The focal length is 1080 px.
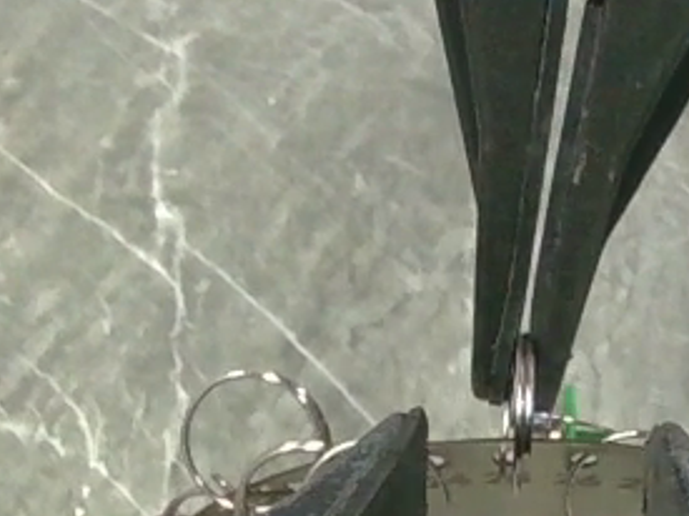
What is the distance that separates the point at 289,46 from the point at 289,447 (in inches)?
11.32

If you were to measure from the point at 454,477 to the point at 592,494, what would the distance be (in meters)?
0.021

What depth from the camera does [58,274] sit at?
0.590m

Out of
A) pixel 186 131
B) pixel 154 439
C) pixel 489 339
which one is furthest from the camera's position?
pixel 186 131

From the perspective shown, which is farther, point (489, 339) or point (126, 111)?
point (126, 111)

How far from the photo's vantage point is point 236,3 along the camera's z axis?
730 millimetres

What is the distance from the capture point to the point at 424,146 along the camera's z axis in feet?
2.095

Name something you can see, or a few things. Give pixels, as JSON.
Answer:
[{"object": "keyring", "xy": [479, 482]}]

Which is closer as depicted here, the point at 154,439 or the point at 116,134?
the point at 154,439

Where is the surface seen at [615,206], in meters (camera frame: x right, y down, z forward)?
(0.037, -0.007, 0.144)

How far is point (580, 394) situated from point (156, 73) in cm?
32.8

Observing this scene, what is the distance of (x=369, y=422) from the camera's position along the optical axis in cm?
52.1

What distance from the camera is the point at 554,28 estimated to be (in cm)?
13.3

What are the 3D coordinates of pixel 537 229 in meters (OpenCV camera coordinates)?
(0.026, -0.004, 0.146)

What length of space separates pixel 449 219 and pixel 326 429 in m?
0.150

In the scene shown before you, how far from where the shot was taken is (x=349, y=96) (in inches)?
26.31

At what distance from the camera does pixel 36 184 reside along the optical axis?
24.93 inches

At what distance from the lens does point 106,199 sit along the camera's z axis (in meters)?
0.623
